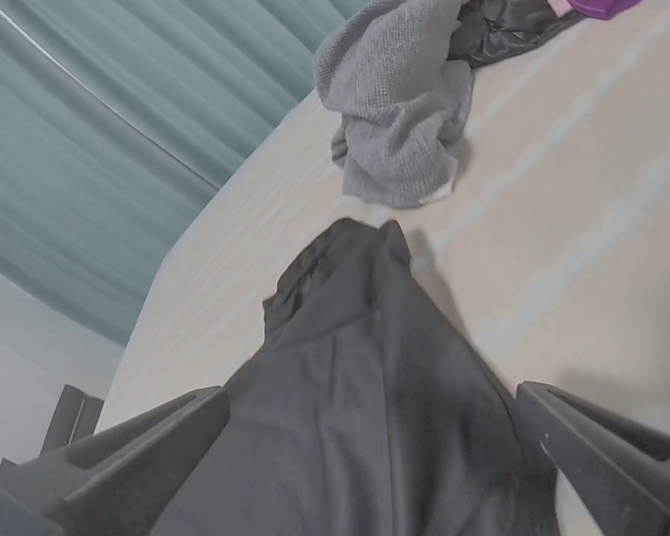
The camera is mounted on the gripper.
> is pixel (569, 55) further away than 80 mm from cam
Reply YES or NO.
YES.
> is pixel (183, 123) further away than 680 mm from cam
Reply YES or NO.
YES.
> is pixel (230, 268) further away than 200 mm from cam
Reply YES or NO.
YES.
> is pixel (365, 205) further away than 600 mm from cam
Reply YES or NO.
NO.
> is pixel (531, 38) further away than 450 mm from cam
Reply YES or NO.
NO.
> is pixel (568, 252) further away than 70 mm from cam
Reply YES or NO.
YES.
